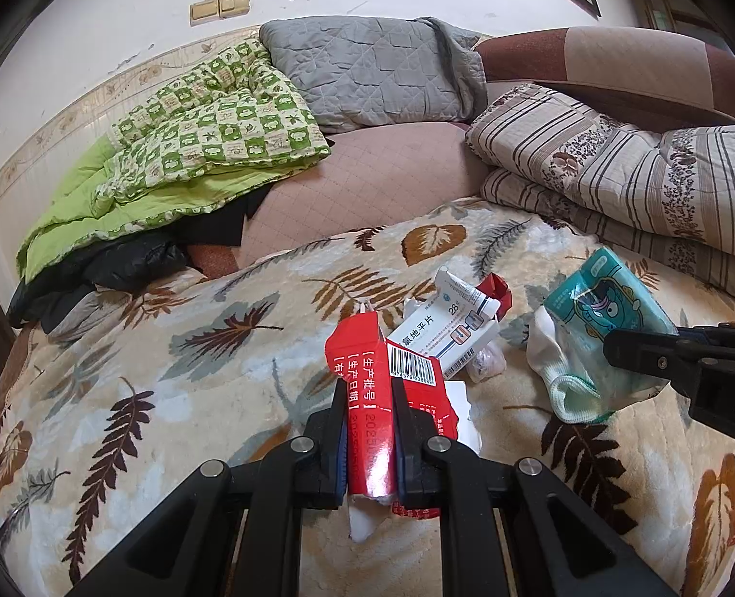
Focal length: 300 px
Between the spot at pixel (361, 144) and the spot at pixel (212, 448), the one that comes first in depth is the spot at pixel (212, 448).
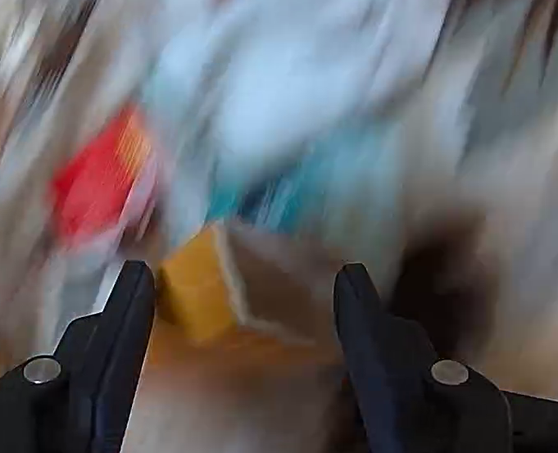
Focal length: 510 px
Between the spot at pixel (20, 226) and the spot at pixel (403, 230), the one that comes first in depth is the spot at pixel (403, 230).
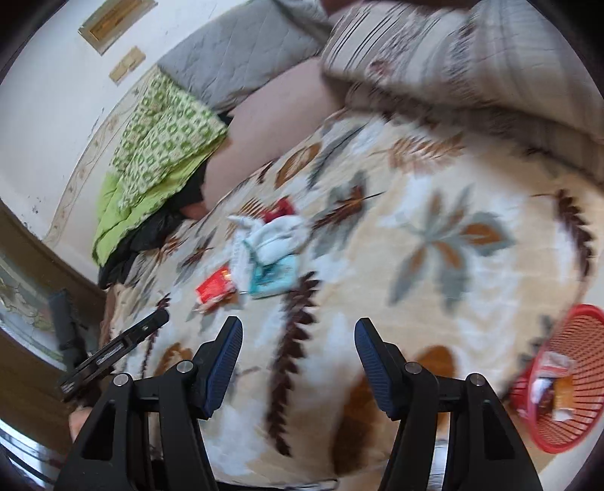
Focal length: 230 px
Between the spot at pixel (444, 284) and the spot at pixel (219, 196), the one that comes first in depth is the spot at pixel (444, 284).
